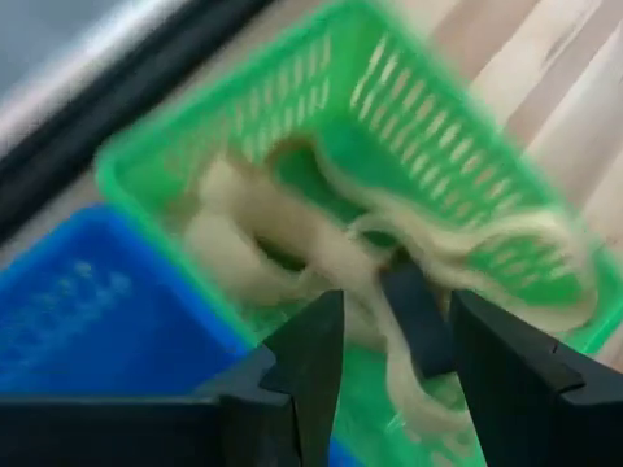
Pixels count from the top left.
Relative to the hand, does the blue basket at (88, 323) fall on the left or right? left
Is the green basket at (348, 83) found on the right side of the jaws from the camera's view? no
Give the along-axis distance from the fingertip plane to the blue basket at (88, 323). approximately 3.9 centimeters
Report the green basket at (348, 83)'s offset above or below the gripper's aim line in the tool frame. up: 5.6 centimeters
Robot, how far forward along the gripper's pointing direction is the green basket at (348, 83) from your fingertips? approximately 10.2 centimeters
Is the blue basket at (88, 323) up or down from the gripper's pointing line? down
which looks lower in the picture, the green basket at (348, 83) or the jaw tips the jaw tips
